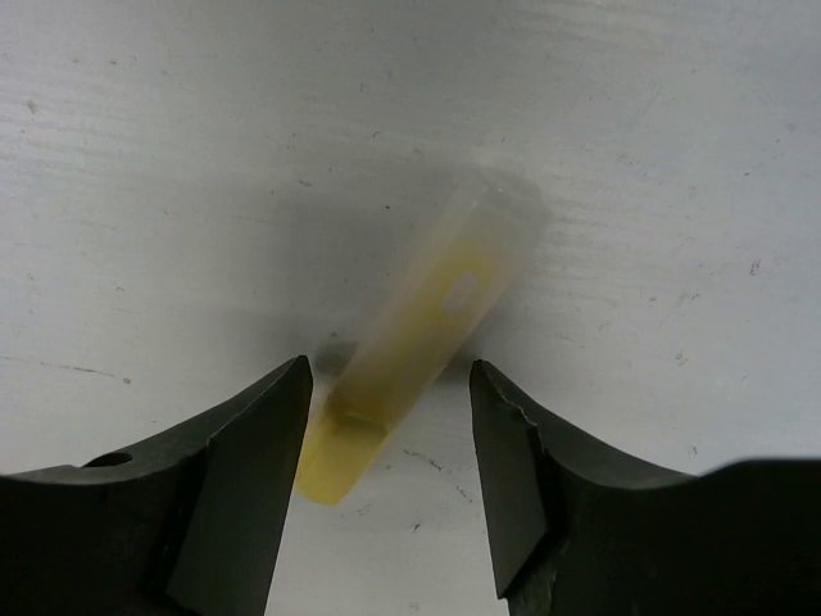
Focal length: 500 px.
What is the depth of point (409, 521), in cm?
19.1
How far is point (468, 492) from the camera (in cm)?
18.1
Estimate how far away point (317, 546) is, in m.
0.203
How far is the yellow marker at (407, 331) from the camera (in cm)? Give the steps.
Actual size: about 2.4 cm
Edge pixels: (381, 311), (448, 363)
Size in pixels = sqrt((448 - 381)^2 + (363 - 311)^2) = 85 px
Depth = focal length * actual size / size in pixels = 500 * 2.4 / 85 = 14.1 cm
